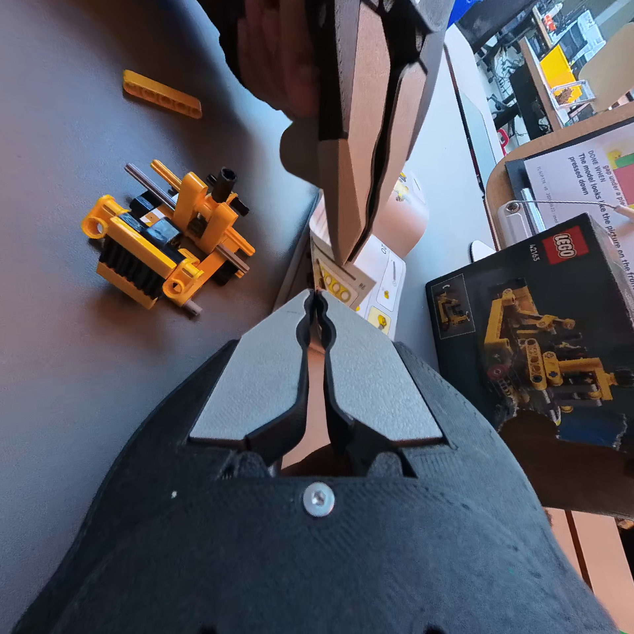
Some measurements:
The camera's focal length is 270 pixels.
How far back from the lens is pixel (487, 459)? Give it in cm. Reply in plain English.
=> In this image, the depth of pixel (487, 459) is roughly 6.1 cm.
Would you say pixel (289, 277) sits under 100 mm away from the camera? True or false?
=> False.
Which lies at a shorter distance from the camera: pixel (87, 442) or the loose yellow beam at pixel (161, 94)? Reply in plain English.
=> Looking at pixel (87, 442) and the loose yellow beam at pixel (161, 94), what sits nearer the lens is pixel (87, 442).
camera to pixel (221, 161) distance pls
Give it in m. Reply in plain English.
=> In camera coordinates, pixel (221, 161) has a depth of 0.169 m.
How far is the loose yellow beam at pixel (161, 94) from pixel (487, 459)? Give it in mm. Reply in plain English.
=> A straight line from the loose yellow beam at pixel (161, 94) to pixel (487, 459) would be 220 mm long.
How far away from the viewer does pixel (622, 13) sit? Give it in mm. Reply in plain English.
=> Pixel (622, 13) lies at roughly 3367 mm from the camera.
